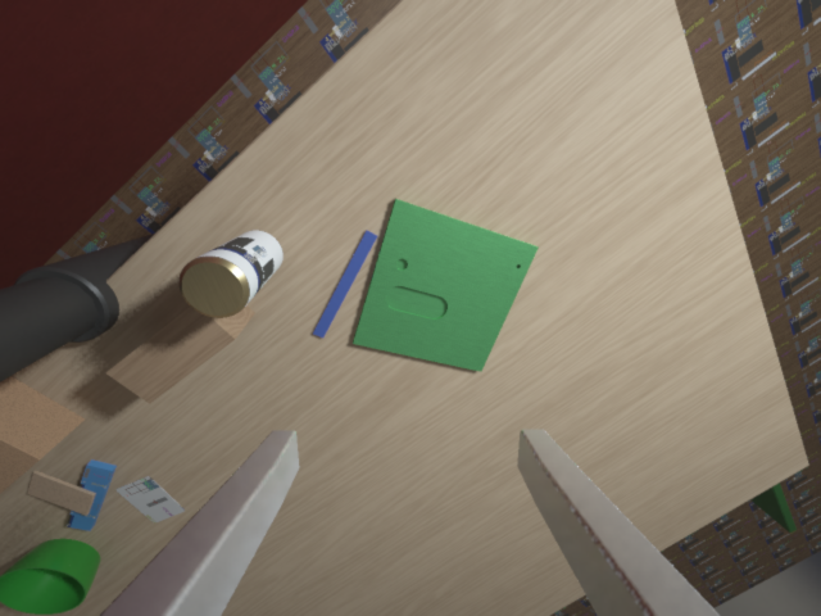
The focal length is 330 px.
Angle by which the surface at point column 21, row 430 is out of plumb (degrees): 0
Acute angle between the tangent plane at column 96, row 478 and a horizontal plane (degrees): 0
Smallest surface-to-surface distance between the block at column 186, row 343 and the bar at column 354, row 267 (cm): 7.5
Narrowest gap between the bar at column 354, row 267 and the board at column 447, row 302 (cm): 0.7
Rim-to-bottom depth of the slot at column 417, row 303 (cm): 0.4
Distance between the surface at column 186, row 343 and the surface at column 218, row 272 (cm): 13.3
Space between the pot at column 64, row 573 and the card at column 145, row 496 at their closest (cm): 10.2
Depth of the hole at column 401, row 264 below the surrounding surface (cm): 0.4
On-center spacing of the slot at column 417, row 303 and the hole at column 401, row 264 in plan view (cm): 5.6
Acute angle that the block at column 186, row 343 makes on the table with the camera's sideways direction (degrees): 35
